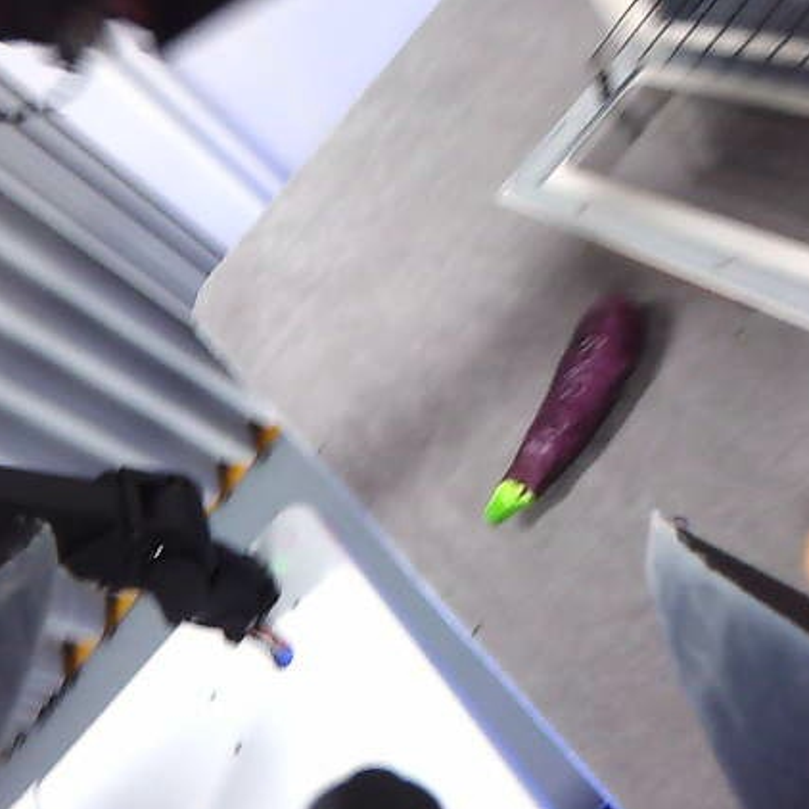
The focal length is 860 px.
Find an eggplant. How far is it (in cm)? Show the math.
Pixel: (577, 401)
Endpoints: (523, 510), (630, 302)
Size in pixels = sqrt((630 - 523)**2 + (510 - 302)**2) = 234 px
Real size ~ 14.9 cm
Depth = focal length * real size / size in pixels = 860 * 14.9 / 234 = 54.8 cm
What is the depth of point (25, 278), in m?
1.52
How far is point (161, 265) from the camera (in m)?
1.59
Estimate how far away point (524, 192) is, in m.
0.65
